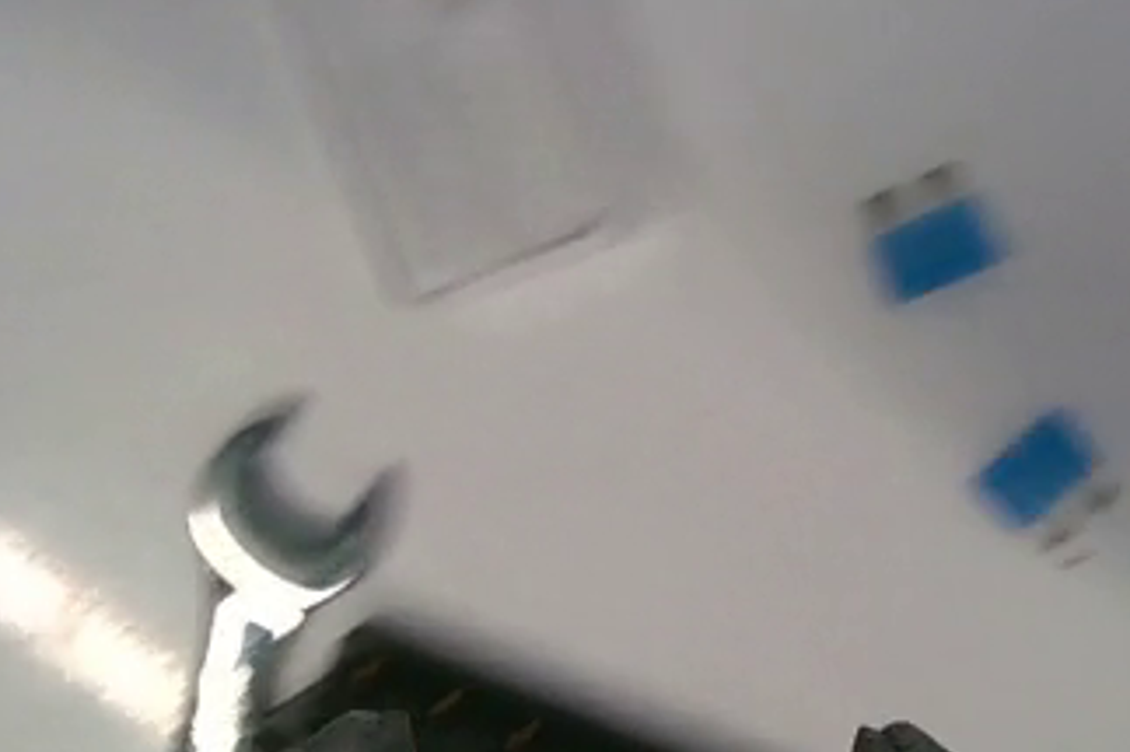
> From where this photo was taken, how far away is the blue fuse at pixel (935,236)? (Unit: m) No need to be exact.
0.23 m.
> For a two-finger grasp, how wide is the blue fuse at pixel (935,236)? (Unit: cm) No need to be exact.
2 cm.
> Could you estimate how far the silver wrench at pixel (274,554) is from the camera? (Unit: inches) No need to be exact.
10 in.
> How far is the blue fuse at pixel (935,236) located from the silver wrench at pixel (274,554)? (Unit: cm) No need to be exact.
13 cm.
